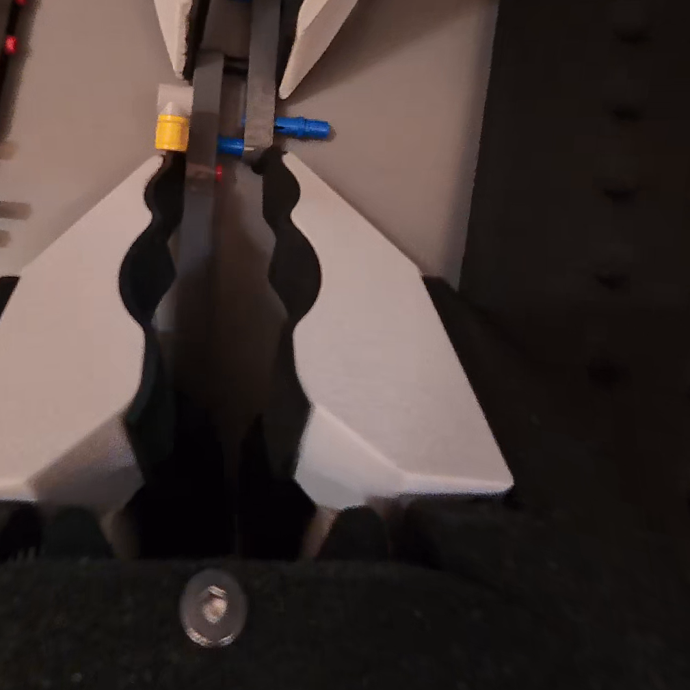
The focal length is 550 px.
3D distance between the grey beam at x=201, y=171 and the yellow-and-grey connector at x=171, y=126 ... 2.1 cm
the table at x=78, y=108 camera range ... 13.1 cm
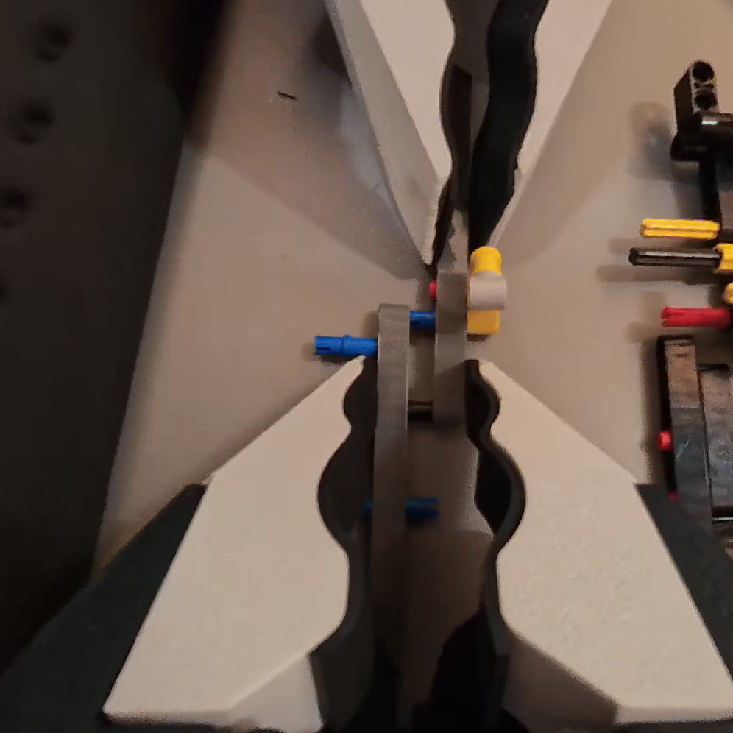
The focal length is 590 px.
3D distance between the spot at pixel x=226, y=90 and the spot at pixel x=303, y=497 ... 13.4 cm
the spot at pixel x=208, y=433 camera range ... 15.4 cm
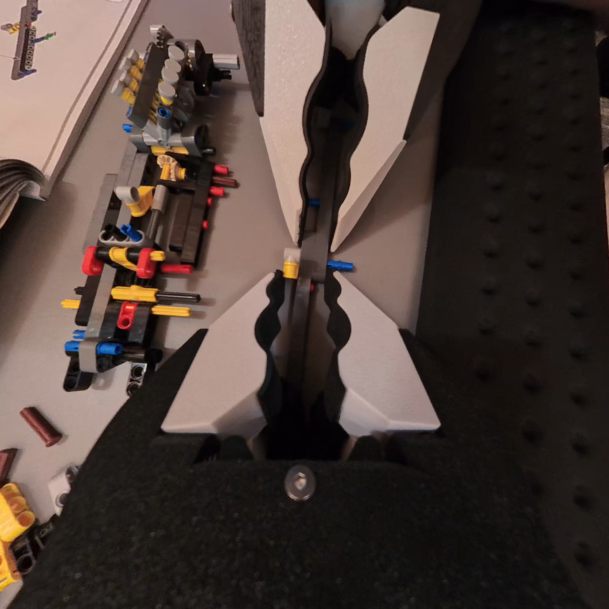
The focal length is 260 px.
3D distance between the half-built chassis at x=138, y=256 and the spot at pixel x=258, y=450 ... 11.4 cm
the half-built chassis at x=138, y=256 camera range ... 12.6 cm
